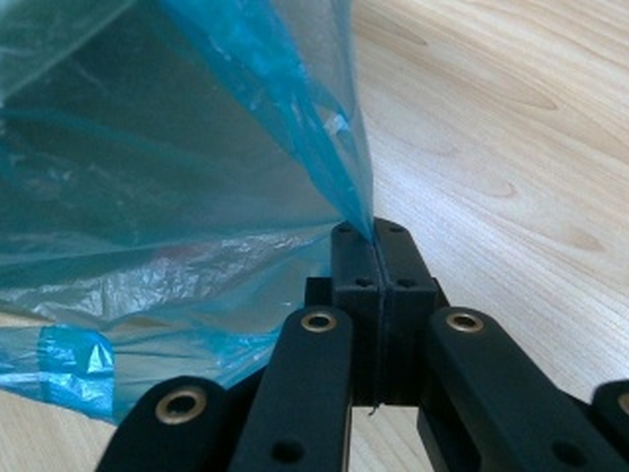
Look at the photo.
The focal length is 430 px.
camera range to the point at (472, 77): 27.4 centimetres.
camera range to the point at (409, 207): 24.6 centimetres.
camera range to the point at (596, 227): 21.7 centimetres.
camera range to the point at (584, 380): 19.0 centimetres.
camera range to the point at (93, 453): 22.7 centimetres.
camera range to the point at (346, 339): 6.9 centimetres.
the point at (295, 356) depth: 6.5 centimetres.
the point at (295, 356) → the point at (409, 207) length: 19.3 centimetres.
